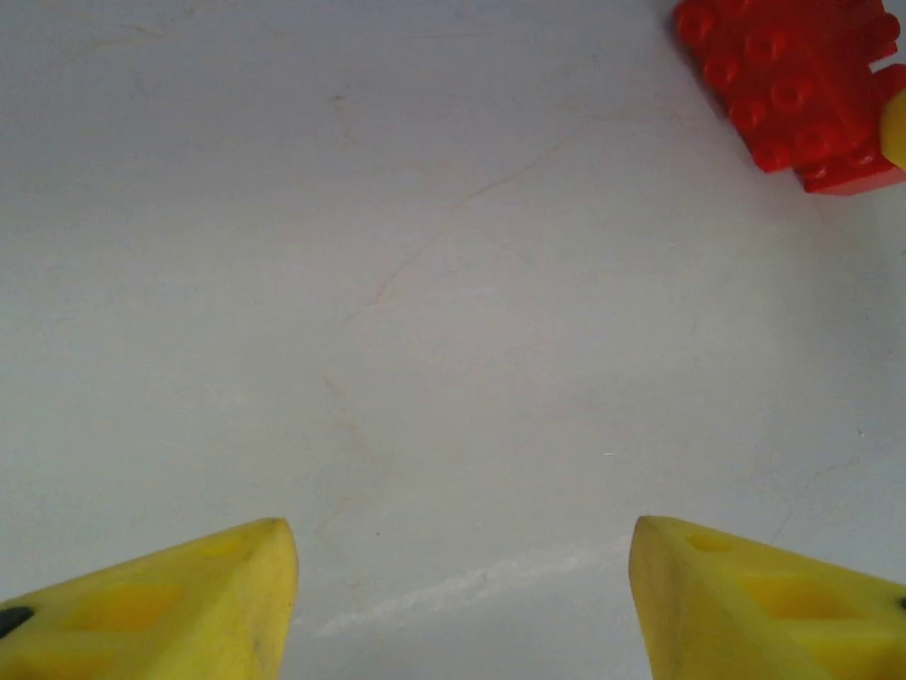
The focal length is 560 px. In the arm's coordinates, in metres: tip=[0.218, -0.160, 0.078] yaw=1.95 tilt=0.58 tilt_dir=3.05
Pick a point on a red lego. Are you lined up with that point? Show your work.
Red lego: at (784, 63)
Spot straight below the gripper: (397, 480)
Offset right in the picture: about 0.112 m
Offset up in the picture: about 0.120 m
Picture right, in the arm's axes = (cos(yaw), sin(yaw)) = (cos(1.95), sin(1.95)) = (-0.370, 0.929)
Picture up, in the arm's axes = (-sin(yaw), cos(yaw)) = (-0.929, -0.370)
Move = offset right * picture right + offset up * picture up = 0.112 * (-0.370, 0.929) + 0.120 * (-0.929, -0.370) = (-0.153, 0.060) m
Target = tip + move = (0.218, -0.160) + (-0.153, 0.060) = (0.065, -0.100) m
Distance to move = sqrt((-0.153)^2 + 0.060^2) = 0.164 m
Lined up (within 0.02 m)? 0.164 >= 0.02, so no
